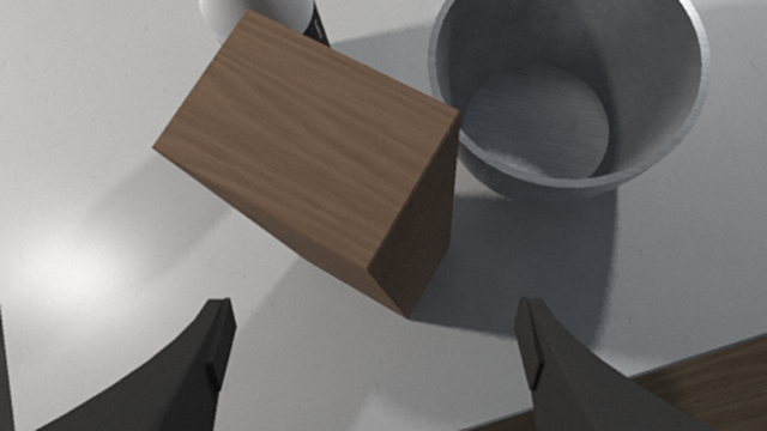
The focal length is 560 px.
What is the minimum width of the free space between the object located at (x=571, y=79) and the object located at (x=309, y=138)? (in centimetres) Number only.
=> 3.2
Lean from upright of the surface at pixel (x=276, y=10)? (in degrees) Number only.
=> 30
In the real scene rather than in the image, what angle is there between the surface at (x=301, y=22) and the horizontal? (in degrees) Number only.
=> 90
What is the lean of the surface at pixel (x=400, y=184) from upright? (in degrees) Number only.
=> 90
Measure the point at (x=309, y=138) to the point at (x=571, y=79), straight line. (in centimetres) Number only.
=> 29.9
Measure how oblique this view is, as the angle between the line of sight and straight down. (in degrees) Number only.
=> 15
